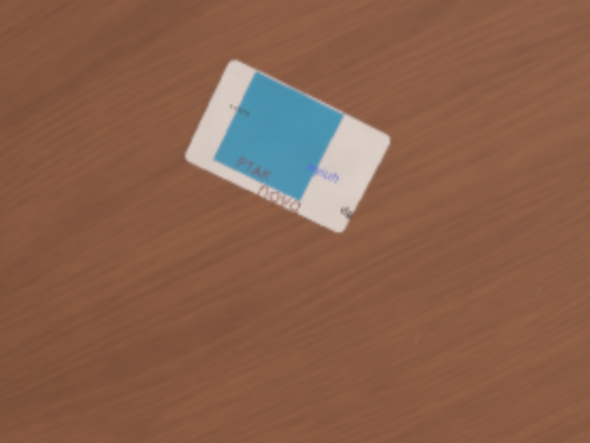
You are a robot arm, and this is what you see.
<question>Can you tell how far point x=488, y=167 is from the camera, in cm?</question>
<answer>Approximately 34.0 cm.</answer>
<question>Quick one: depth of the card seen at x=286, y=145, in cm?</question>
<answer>33.5 cm or so.</answer>
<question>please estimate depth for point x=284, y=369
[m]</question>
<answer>It's about 0.367 m away.</answer>
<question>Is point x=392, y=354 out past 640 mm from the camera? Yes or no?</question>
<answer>No.</answer>
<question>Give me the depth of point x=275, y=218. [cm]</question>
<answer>It's 34.5 cm away.</answer>
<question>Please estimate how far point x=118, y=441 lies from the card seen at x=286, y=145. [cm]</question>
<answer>Best guess: 19.3 cm.</answer>
